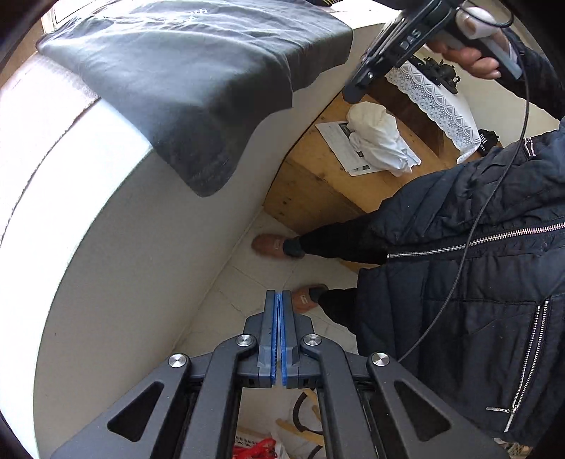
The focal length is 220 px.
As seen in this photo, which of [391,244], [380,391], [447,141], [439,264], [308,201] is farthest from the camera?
[447,141]

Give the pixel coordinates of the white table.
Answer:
(106, 247)

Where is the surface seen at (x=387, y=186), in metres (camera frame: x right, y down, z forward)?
(0.410, -0.204, 0.749)

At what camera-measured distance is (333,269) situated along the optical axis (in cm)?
108.9

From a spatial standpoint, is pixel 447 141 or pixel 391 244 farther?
pixel 447 141

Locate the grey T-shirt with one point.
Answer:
[184,71]

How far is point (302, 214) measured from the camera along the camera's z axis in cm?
89.6

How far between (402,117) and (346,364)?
135.9cm

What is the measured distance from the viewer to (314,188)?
71.6 cm

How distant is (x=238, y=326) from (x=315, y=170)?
73.2cm

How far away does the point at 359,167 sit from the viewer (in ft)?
2.396

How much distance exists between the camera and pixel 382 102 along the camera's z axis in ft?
3.134

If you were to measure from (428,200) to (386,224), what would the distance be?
8.3 centimetres

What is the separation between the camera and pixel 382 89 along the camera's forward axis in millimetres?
888

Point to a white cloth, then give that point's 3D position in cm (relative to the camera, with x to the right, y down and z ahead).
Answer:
[378,141], at (35.6, -35.5, 67.8)

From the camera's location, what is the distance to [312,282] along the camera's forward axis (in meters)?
1.046

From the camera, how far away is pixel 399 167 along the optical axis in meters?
0.689

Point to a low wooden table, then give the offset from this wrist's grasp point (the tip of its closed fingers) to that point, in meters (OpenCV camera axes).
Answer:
(318,177), offset (0.120, -0.233, 0.534)

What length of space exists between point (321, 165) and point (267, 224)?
450 millimetres

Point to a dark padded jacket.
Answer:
(477,282)

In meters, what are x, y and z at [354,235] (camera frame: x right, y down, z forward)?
(0.170, -0.009, 0.485)

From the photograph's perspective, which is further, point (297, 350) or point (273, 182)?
point (273, 182)
